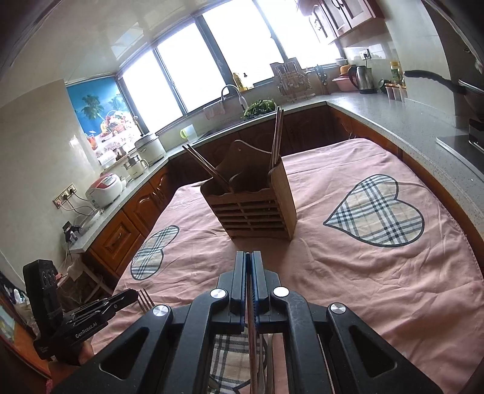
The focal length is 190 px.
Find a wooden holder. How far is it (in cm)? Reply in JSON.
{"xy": [259, 207], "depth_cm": 31.3}
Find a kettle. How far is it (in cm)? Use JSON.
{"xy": [363, 77], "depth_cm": 89.6}
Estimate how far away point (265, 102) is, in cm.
140.5
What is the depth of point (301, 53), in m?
1.398
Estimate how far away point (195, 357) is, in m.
0.044
